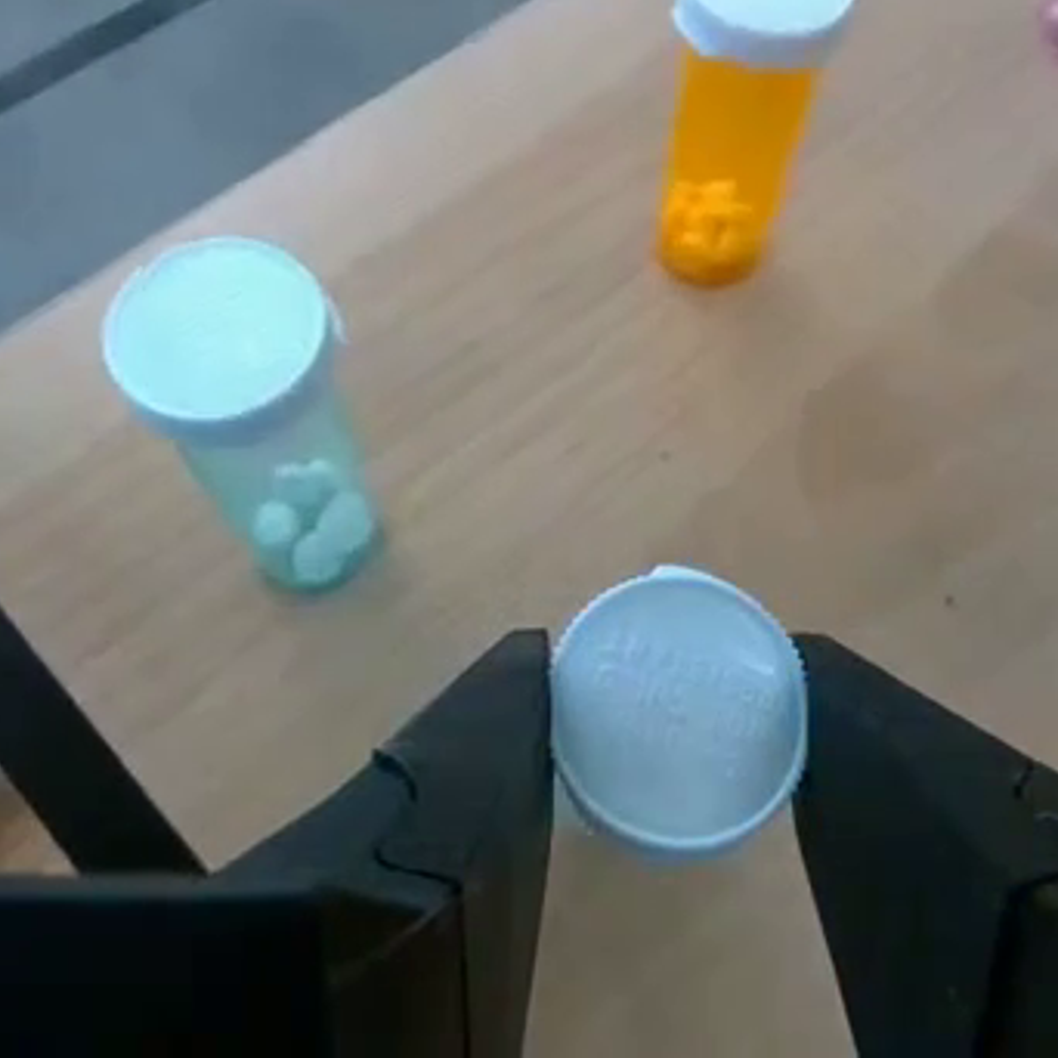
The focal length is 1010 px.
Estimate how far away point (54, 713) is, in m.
0.13
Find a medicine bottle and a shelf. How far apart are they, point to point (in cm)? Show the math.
Medicine bottle: at (675, 713), depth: about 9.6 cm
Shelf: at (994, 409), depth: about 19.1 cm
Gap across the image: about 7.9 cm
Depth gap = 19.1 - 9.6 = 9.5 cm
Straight-line distance = sqrt(gap across the image^2 + depth gap^2) = sqrt(7.9^2 + 9.5^2) = 12.4 cm
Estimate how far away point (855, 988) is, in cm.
8.5
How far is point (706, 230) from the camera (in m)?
0.19
